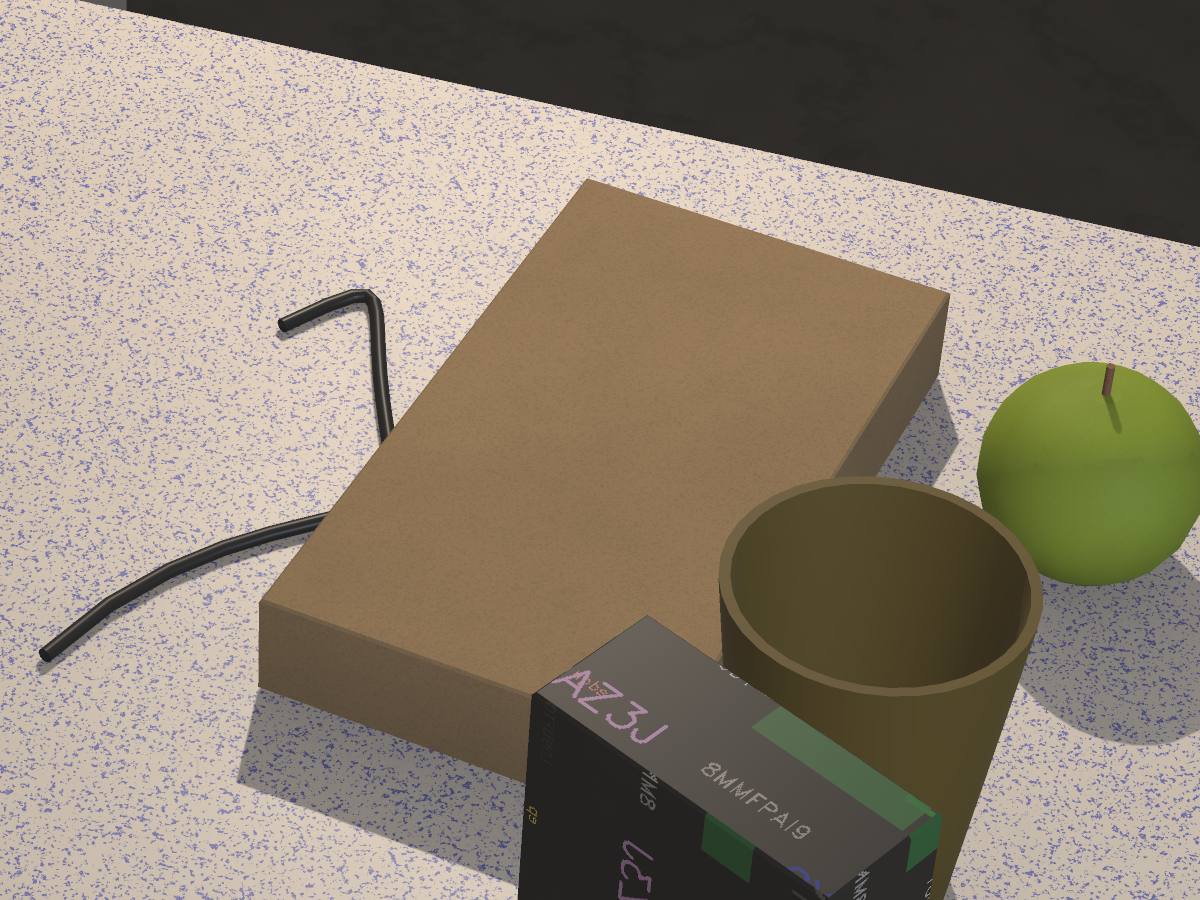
<question>Estimate the real-world distance between point <1127, 428> and the cup at <886, 624>. In millimetres, please.</question>
<answer>116 millimetres</answer>
<question>Estimate the real-world distance between the box at <590, 467> and point <705, 133>. In millimetres, please.</question>
<answer>1257 millimetres</answer>
<question>Estimate the real-world distance between point <511, 819> and point <883, 672>. In millimetres, please.</question>
<answer>108 millimetres</answer>
<question>Estimate the real-world distance between point <1171, 462> and point <331, 21>. In millimetres, please.</question>
<answer>1377 millimetres</answer>
<question>Is the cup at <886, 624> out past 790 millimetres from the camera?</question>
<answer>yes</answer>
<question>I need to know if point <1127, 428> is closer than 500 millimetres to the camera.</question>
<answer>no</answer>
<question>How far is the box at <590, 467> from me, looking through this camera (millimetres)?</question>
<answer>1177 millimetres</answer>
<question>How far back from the lens is point <1171, 462> (millimetres)?</question>
<answer>1168 millimetres</answer>
